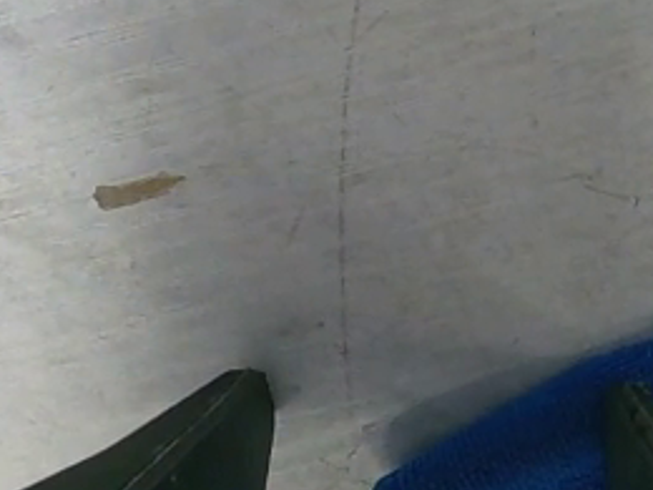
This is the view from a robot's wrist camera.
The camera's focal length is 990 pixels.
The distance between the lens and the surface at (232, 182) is 0.137 m.
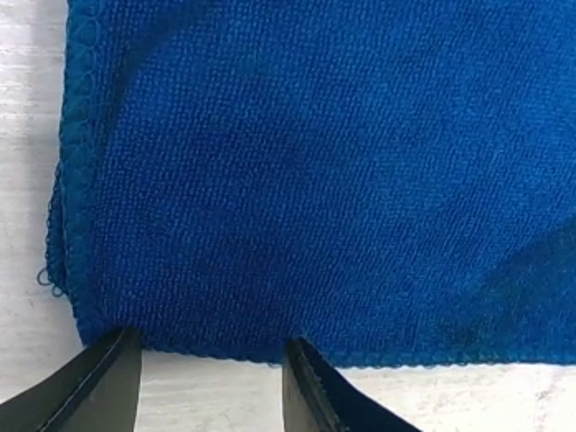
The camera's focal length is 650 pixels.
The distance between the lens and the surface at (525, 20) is 0.138 m.
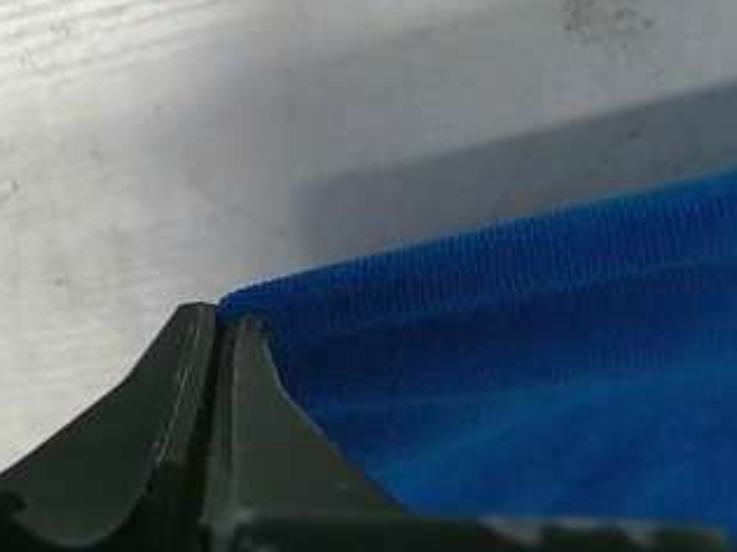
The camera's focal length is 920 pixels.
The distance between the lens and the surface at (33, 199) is 0.199 m.
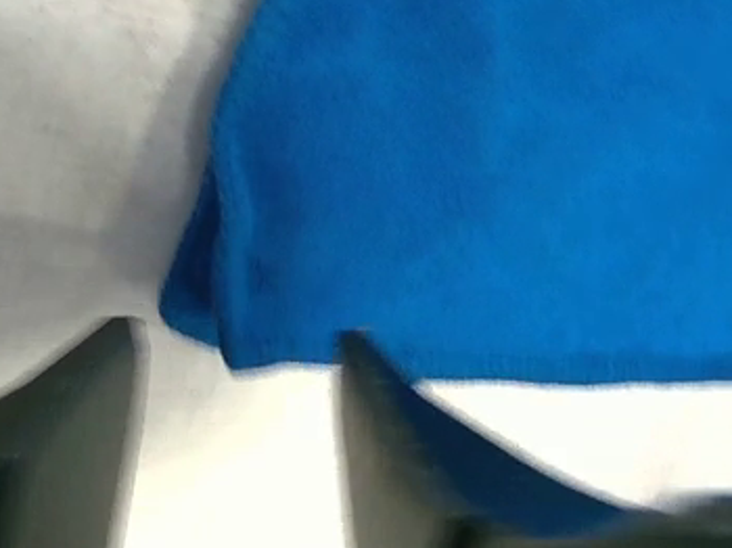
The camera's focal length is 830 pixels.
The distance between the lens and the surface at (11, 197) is 0.136 m.
